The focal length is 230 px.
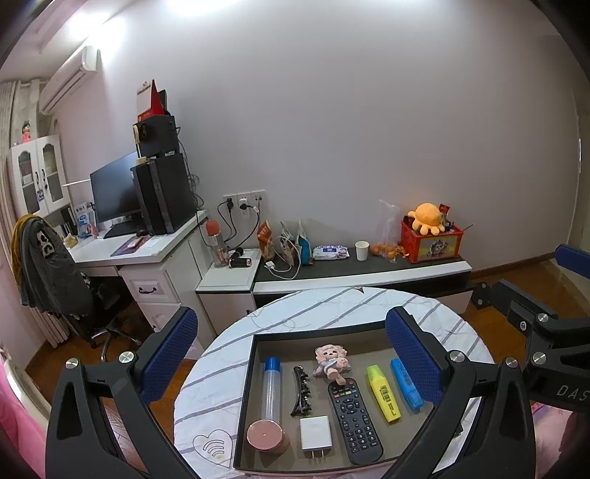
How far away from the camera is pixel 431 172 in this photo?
3.520ft

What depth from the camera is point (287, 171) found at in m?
1.155

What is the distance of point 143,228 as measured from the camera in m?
1.060

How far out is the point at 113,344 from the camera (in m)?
1.195

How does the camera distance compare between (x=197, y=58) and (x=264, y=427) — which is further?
(x=197, y=58)

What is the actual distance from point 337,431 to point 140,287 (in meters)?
1.001

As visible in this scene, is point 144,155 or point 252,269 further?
point 252,269

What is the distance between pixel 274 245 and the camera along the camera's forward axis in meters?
1.297

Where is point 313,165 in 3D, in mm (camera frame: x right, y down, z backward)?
(124, -398, -1132)

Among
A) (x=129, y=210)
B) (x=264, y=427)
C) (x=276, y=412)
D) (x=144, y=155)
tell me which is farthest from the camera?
(x=129, y=210)

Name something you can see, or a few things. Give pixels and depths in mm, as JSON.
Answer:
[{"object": "tray", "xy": [246, 398], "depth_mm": 255}]

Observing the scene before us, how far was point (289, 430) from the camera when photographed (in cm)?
24.1

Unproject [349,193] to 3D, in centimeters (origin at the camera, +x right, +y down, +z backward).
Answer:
(32.1, -26.3, -117.5)

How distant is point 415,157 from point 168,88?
146.8cm

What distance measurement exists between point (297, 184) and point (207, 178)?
1.691 feet

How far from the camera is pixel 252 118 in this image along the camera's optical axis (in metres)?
1.043

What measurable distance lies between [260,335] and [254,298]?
724mm

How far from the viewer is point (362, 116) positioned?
996mm
